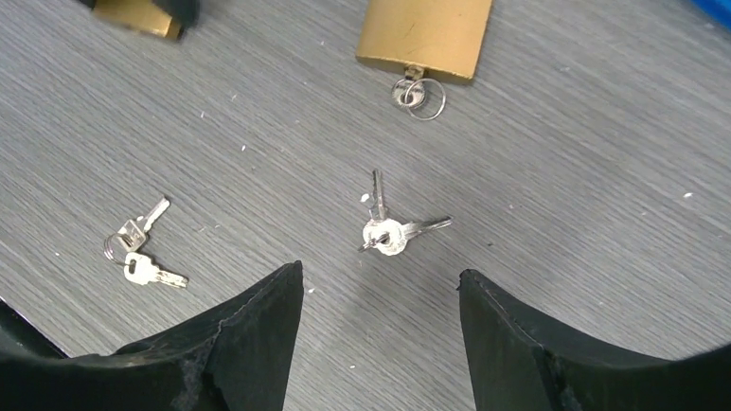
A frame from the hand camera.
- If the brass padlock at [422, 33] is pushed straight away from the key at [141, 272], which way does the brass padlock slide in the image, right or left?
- right
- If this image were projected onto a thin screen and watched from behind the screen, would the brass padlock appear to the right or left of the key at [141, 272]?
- left
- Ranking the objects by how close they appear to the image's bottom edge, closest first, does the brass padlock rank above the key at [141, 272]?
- no
